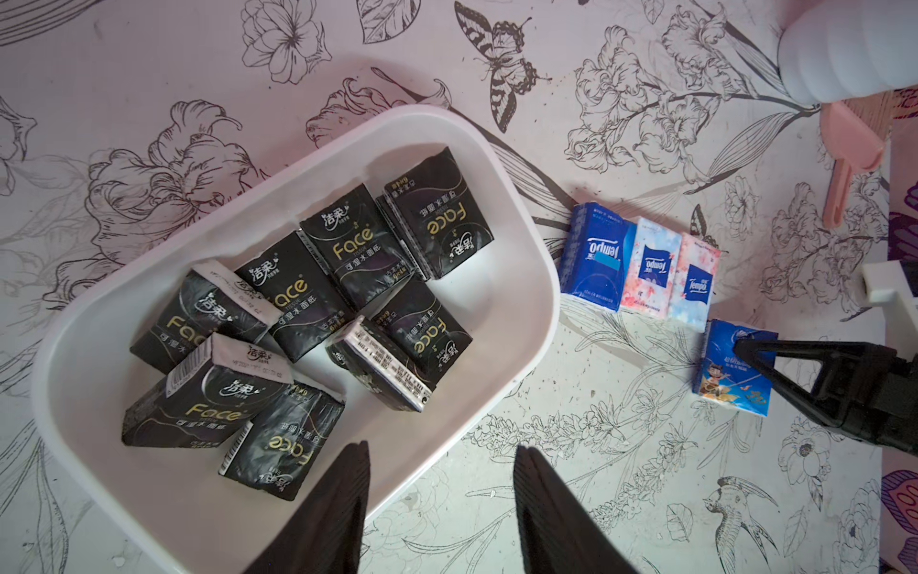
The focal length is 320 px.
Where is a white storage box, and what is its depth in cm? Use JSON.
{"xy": [202, 523], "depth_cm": 16.2}
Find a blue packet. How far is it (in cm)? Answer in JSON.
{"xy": [600, 240], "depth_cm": 25.2}
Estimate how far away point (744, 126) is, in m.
0.34
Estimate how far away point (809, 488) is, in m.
0.39
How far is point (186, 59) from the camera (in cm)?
19.7
